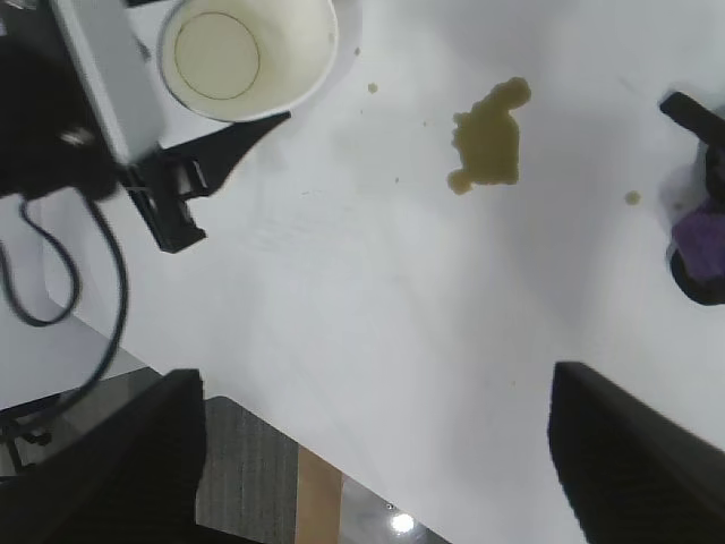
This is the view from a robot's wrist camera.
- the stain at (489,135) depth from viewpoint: 340 mm.
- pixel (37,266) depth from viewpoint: 827 mm.
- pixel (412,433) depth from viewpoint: 395 mm.
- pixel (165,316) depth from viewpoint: 585 mm.
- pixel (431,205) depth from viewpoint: 373 mm.
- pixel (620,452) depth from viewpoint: 93 mm.
